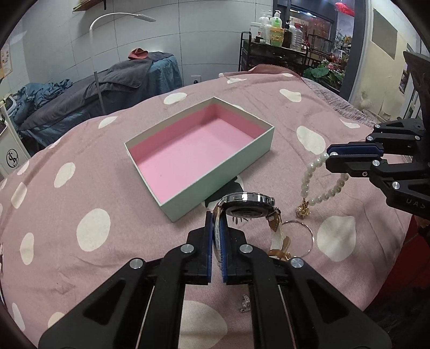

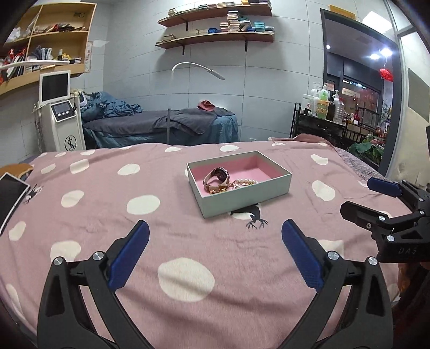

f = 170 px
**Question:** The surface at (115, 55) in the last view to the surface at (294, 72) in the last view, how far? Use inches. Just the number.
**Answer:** 98.1

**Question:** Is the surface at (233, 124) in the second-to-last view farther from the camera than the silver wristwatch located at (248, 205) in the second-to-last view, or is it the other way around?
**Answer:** surface at (233, 124) in the second-to-last view

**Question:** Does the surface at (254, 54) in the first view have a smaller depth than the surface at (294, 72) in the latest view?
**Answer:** yes

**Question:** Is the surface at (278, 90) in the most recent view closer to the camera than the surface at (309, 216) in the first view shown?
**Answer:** no

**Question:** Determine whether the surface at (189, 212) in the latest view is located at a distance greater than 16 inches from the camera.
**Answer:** no

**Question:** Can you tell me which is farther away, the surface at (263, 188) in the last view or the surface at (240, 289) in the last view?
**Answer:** surface at (263, 188) in the last view

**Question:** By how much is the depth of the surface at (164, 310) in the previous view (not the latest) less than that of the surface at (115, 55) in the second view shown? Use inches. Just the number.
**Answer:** 65.9

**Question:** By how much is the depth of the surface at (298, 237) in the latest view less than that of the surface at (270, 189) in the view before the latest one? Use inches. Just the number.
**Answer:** 5.4

